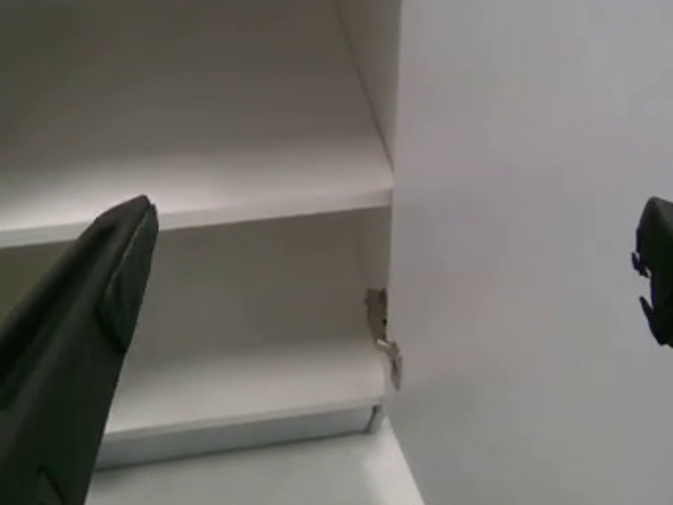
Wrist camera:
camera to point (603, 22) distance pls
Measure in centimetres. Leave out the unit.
20.7
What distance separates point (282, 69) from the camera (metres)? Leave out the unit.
0.620
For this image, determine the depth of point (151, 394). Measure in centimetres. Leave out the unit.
69.3
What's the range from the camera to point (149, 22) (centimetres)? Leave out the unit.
69.9
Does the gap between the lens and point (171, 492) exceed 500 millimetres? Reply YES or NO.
YES
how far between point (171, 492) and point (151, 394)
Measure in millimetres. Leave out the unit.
134
